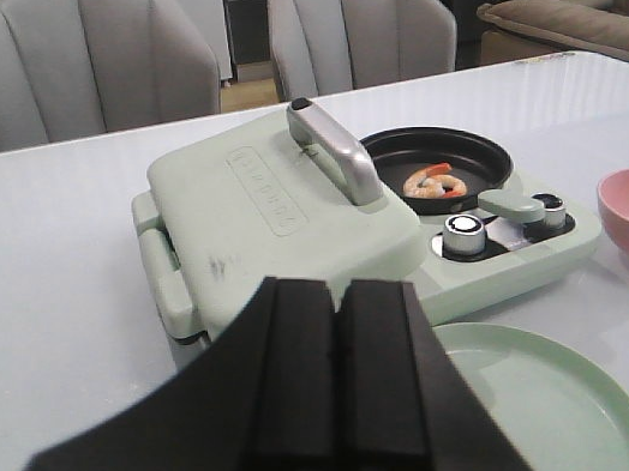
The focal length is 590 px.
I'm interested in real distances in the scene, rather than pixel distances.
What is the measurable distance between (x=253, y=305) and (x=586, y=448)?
0.353 meters

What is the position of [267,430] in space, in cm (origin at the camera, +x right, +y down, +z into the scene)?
(-0.6, 2.4, 7.6)

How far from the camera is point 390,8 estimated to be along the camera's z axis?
4.684 ft

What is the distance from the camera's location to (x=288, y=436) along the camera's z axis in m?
0.075

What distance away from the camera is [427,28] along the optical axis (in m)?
1.409

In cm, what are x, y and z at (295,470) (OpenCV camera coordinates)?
(-0.2, 2.8, 7.3)

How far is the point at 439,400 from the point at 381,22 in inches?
57.82

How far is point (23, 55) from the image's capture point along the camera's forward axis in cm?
119.1

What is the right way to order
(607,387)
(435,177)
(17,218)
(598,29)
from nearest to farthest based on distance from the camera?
1. (607,387)
2. (435,177)
3. (17,218)
4. (598,29)

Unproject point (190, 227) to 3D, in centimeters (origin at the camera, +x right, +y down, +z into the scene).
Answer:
(-9.5, -0.7, 45.9)

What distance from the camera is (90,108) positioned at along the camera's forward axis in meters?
1.286

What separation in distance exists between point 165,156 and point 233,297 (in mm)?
216

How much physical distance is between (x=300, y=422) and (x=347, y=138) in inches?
14.78

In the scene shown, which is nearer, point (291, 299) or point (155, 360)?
point (291, 299)

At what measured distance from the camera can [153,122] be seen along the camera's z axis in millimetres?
1309

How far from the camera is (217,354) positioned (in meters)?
0.088

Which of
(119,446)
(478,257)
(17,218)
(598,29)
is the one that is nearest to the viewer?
(119,446)

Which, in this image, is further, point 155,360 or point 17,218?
point 17,218

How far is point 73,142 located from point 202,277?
0.552m

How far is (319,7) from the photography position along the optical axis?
1.384m

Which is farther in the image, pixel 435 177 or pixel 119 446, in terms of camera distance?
pixel 435 177

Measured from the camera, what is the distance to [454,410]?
0.258 feet

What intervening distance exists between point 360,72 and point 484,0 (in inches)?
39.85
